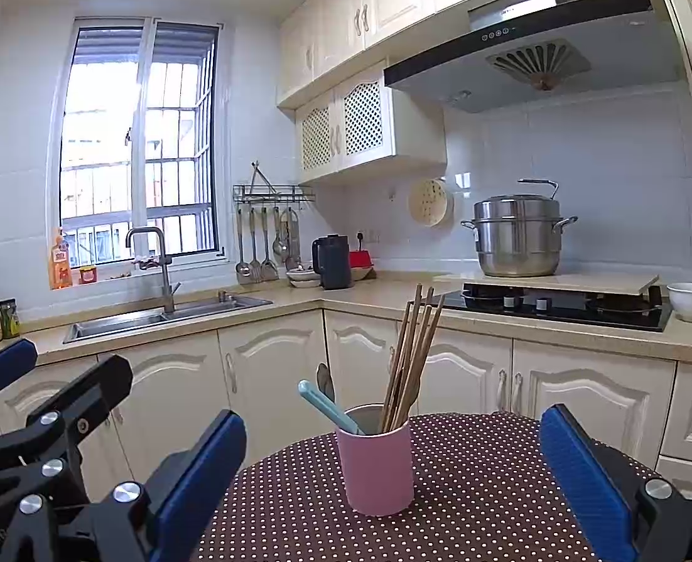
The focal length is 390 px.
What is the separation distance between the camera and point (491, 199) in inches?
43.59

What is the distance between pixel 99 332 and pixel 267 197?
3.594 feet

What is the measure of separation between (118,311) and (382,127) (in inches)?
54.43

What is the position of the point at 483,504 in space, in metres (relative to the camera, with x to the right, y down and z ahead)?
(0.149, 0.252, 0.365)

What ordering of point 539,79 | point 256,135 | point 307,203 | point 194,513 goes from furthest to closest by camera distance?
point 307,203 > point 256,135 > point 539,79 > point 194,513

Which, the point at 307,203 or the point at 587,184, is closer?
the point at 587,184

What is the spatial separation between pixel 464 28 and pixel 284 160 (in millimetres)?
1184

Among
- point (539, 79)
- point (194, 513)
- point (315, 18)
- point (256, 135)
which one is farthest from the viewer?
point (256, 135)

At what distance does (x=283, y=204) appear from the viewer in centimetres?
202.3

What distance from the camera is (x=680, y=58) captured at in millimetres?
646

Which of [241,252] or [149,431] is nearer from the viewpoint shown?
[149,431]

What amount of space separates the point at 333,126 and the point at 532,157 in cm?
93.7

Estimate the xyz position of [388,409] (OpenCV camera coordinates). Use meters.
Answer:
(0.045, 0.141, 0.409)

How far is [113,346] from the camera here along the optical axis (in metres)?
1.039

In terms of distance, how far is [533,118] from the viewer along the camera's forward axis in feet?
4.193

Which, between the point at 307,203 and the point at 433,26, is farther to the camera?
the point at 307,203

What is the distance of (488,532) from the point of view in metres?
0.318

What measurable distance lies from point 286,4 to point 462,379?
206.8 cm

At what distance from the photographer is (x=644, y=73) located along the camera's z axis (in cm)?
82.8

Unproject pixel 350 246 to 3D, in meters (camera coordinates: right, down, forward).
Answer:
(0.026, -0.197, 2.210)

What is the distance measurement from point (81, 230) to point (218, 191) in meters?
0.725

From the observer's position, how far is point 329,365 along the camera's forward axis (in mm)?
1518

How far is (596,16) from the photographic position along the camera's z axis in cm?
60.9
